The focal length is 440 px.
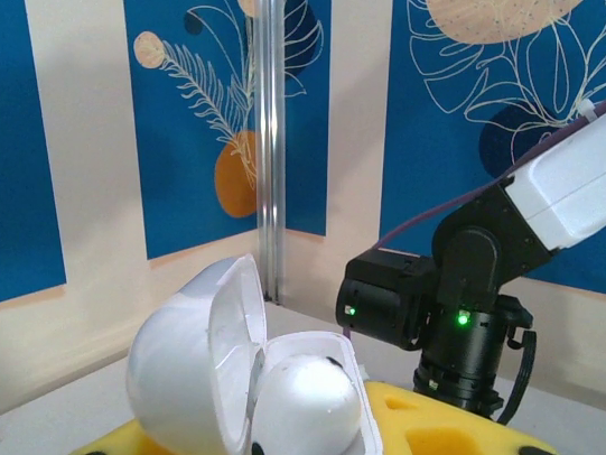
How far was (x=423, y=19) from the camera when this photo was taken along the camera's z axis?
2.131 feet

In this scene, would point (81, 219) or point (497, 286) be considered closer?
point (497, 286)

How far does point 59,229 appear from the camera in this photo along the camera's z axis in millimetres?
574

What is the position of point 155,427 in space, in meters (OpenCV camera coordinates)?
(-0.020, 0.027, 0.060)

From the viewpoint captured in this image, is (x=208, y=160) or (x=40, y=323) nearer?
(x=40, y=323)

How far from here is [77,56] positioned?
1.844ft

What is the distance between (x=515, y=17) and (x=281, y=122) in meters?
0.420

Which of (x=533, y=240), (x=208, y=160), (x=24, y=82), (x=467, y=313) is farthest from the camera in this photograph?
(x=208, y=160)

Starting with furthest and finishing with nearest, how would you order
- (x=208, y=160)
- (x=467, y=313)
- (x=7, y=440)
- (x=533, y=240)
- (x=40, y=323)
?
(x=208, y=160), (x=40, y=323), (x=7, y=440), (x=467, y=313), (x=533, y=240)

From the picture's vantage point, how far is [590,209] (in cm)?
25.1

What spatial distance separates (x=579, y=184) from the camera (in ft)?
0.828

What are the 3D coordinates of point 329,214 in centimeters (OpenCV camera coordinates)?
(5.0, -2.3, 81.8)

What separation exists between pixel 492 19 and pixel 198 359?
671 millimetres

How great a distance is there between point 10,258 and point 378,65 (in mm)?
586

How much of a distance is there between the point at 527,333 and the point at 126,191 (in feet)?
1.807

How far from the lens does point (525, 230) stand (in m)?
0.268

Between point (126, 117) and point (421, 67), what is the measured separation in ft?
1.440

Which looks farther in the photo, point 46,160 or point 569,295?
point 569,295

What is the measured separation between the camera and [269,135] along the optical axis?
840 millimetres

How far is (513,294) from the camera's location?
2.098 feet

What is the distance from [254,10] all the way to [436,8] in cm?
32.7

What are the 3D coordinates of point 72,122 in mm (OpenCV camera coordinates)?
(-297, -135, 568)

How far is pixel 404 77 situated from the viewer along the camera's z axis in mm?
684
